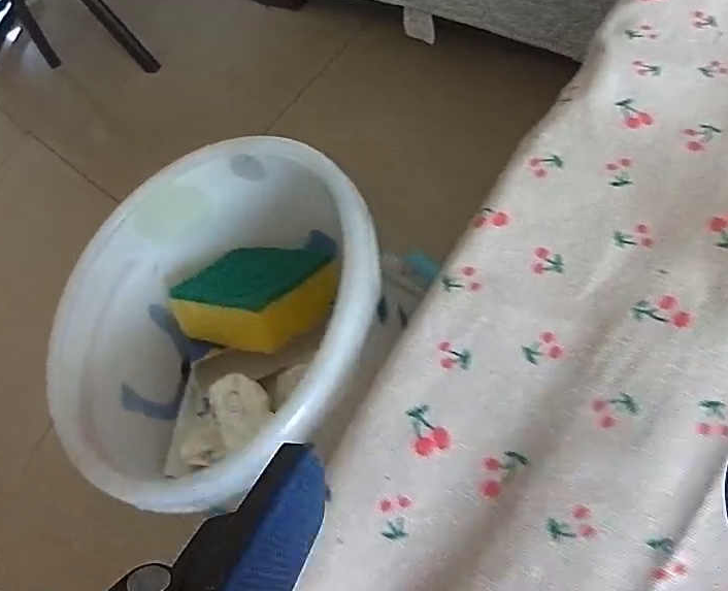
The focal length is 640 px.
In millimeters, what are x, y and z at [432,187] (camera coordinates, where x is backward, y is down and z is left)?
(-664, -114, -71)

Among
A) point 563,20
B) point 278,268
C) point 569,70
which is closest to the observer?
point 278,268

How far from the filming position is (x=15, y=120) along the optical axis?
1124 millimetres

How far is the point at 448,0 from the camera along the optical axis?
619 mm

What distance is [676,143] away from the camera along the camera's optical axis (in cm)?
22.2

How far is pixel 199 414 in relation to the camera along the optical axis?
353 mm

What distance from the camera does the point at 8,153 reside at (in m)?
1.067

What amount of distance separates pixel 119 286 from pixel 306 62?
1.917ft

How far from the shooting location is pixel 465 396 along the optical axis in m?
0.210

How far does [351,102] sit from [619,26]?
0.535 metres

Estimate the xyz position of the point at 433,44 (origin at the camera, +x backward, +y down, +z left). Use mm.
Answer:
(-771, -321, -78)

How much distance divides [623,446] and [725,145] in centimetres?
12.7

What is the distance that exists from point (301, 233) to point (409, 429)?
0.191 metres

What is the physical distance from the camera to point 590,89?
24.9 cm

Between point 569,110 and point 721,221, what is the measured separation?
0.083 meters

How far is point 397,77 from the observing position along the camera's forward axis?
76.4cm

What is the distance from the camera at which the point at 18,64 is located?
127.2 cm

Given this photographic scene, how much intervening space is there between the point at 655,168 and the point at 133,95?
949 mm

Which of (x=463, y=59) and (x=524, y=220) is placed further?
(x=463, y=59)

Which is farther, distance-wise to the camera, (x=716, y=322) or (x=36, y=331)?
(x=36, y=331)

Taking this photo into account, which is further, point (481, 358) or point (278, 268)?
point (278, 268)

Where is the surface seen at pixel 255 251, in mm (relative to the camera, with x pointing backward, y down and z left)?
(-373, -26, 65)

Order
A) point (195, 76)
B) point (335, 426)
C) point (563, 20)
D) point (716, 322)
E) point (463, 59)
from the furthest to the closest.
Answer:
point (195, 76)
point (463, 59)
point (563, 20)
point (335, 426)
point (716, 322)
